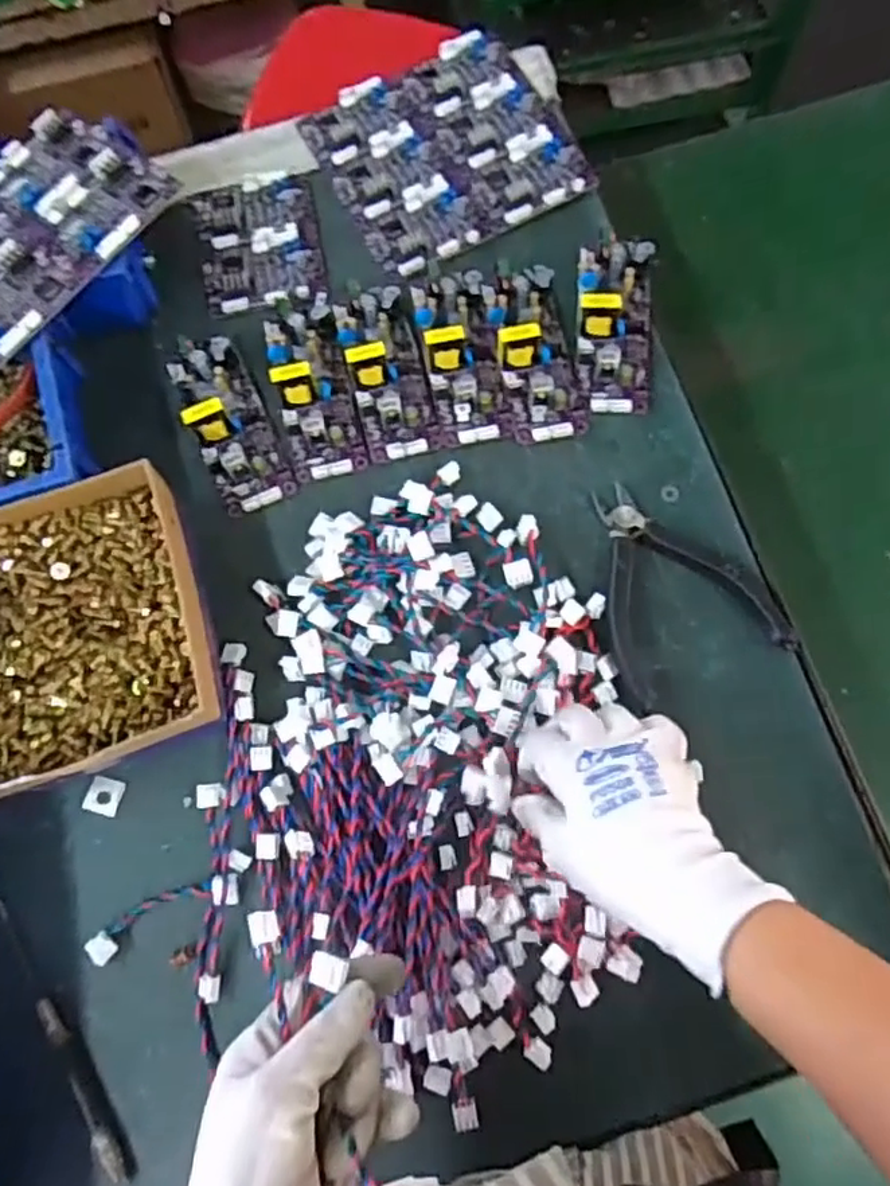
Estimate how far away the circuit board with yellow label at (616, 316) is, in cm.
56.4
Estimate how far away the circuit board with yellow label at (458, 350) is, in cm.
56.1
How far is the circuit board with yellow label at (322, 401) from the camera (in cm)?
55.7
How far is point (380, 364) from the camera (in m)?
0.544
